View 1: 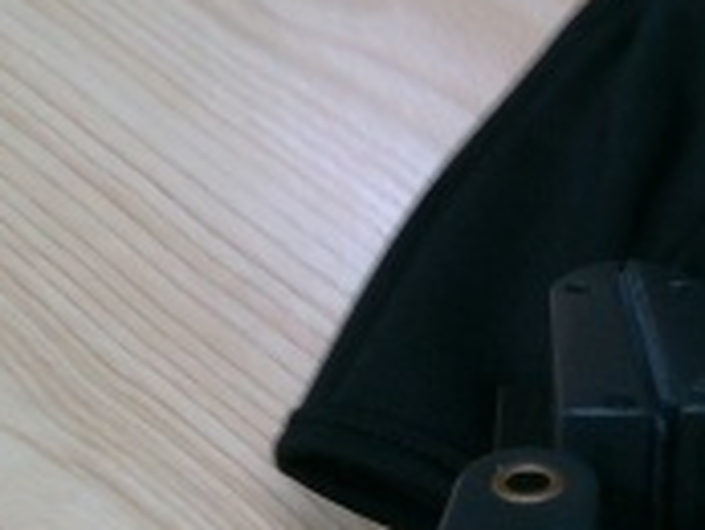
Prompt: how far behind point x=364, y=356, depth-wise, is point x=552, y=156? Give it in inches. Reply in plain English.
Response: Roughly 1.0 inches farther from the camera.

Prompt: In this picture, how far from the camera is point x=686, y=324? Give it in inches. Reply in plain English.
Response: It's 3.3 inches away.

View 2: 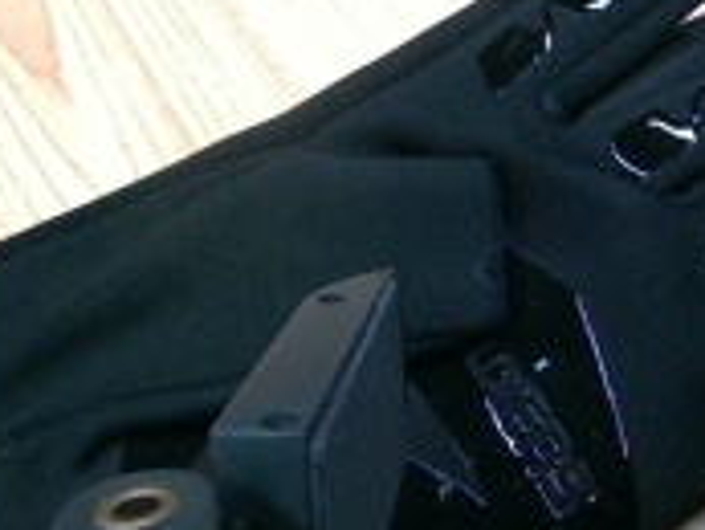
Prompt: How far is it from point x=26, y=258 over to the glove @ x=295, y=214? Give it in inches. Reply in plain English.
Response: Around 1.7 inches, point to point.

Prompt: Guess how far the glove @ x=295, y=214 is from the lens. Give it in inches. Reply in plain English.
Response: About 5.6 inches.

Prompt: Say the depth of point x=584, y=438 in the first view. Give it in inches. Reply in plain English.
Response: That's 2.9 inches.

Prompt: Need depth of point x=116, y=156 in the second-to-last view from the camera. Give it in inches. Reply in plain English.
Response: Its depth is about 6.8 inches.

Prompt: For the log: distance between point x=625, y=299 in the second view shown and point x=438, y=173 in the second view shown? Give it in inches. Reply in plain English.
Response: Straight line: 1.5 inches.

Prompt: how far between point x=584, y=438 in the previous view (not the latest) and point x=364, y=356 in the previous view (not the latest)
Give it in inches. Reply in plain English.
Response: Best guess: 1.5 inches.

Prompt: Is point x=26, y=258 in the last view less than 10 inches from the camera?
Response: Yes.

